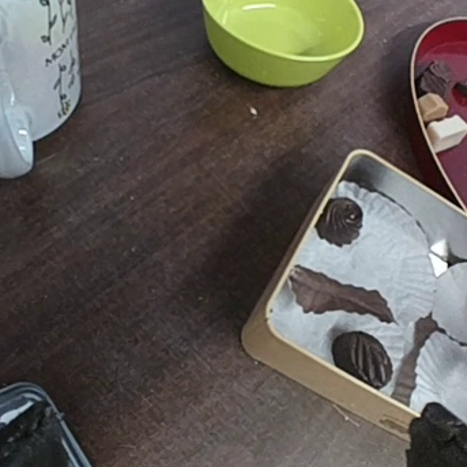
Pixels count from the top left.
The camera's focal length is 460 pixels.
Operator: Which horizontal direction in the frame should the gripper slide to line up with the lime bowl at x=282, y=22?
a: right
b: left
Robot: a
Operator: What is the camera-frame offset (left/right, up/down, forward/back) of the lime bowl at x=282, y=22 relative to the chocolate at x=361, y=356?
a: right 2.7cm, down 21.3cm, forward 11.7cm
b: right 2.7cm, up 21.3cm, forward 11.7cm
c: left 2.7cm, up 21.3cm, forward 11.7cm
d: left 2.7cm, down 21.3cm, forward 11.7cm
Robot: c
